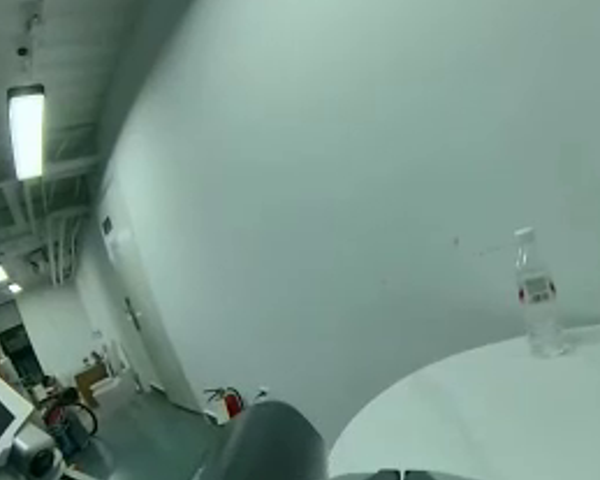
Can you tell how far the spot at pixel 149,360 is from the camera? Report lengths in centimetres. Depth: 355.0 centimetres.
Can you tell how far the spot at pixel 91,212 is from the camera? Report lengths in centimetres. Depth: 371.8 centimetres.
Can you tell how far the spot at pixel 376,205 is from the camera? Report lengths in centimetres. Depth: 89.0 centimetres.
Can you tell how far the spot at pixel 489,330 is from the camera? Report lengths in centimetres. Depth: 70.0 centimetres.
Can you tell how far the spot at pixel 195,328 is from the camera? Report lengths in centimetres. Depth: 216.9 centimetres.
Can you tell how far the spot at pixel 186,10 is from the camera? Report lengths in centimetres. Depth: 146.2 centimetres.
